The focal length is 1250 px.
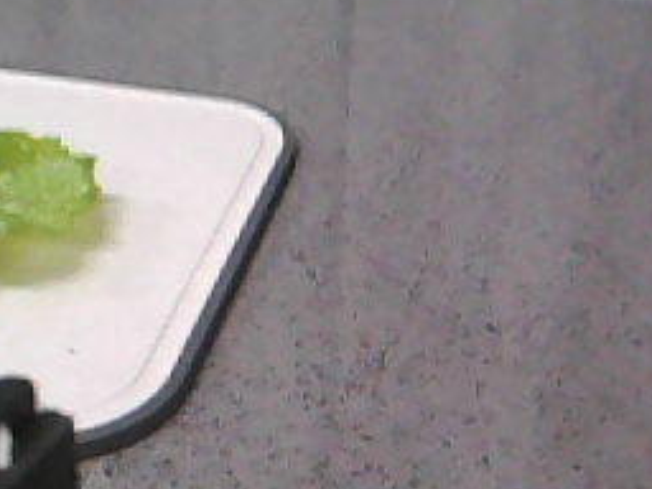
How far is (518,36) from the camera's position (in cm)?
70.5

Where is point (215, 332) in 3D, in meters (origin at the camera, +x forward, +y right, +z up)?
(0.471, -0.041, -0.032)

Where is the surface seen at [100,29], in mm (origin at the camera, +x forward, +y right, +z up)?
(680, -122, 117)

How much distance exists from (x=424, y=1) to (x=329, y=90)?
0.450 ft

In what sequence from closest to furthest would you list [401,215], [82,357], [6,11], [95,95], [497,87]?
1. [82,357]
2. [401,215]
3. [95,95]
4. [497,87]
5. [6,11]

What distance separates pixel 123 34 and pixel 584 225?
281 millimetres

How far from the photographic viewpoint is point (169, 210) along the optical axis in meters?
0.53

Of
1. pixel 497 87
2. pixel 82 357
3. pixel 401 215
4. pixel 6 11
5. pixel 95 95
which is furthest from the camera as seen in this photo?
pixel 6 11

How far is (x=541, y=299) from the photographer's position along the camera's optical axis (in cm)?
49.8

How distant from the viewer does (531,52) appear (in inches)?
27.02

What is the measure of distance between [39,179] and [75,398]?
107 millimetres

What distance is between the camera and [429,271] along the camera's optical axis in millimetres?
509

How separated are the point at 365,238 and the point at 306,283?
0.131ft

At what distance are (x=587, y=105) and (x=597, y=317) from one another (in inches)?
7.14

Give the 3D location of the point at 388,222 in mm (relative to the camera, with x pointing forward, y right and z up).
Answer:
(537, 27, 9)

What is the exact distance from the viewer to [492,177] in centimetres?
57.4

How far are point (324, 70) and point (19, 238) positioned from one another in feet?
0.69

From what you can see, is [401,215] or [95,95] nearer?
[401,215]

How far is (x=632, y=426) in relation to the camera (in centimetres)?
43.9

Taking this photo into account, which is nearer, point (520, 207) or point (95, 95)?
point (520, 207)

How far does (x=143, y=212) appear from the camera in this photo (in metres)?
0.52

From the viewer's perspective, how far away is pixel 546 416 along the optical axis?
0.44 m
